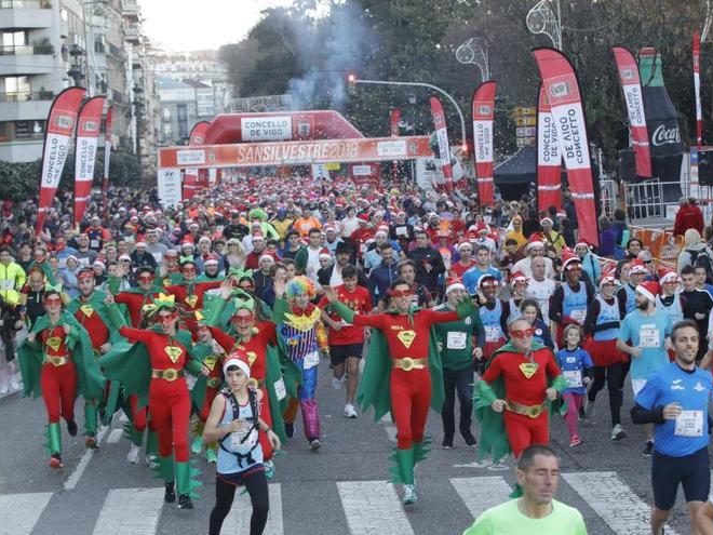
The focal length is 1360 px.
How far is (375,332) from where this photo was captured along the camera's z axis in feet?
37.1

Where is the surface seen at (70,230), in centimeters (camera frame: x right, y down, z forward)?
(-553, -71, 2625)

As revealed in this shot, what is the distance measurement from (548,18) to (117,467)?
2615 cm

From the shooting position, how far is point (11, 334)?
1638 cm

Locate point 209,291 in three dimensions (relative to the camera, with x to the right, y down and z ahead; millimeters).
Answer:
(-1455, 235, 13394)

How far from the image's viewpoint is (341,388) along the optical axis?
16593 mm

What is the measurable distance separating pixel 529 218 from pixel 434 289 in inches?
413

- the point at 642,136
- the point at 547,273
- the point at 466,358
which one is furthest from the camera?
the point at 642,136

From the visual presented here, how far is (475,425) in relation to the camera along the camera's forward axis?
46.5 feet

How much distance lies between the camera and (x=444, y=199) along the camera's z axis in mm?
36196

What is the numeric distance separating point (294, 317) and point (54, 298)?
222 centimetres

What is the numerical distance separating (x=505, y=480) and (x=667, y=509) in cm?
324

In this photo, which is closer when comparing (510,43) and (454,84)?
(510,43)

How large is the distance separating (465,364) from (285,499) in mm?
2538

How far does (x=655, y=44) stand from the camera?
40106 millimetres

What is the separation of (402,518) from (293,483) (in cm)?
161

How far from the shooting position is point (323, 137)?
5570cm

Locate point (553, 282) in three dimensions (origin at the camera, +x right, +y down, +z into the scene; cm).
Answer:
(220, 17, 1519)

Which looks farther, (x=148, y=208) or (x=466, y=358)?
(x=148, y=208)

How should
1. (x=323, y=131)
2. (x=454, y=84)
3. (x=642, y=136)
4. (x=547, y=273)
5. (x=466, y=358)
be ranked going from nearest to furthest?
(x=466, y=358), (x=547, y=273), (x=642, y=136), (x=323, y=131), (x=454, y=84)

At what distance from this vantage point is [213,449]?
9049 millimetres

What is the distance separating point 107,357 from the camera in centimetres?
1126

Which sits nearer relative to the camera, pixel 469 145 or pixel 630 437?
pixel 630 437
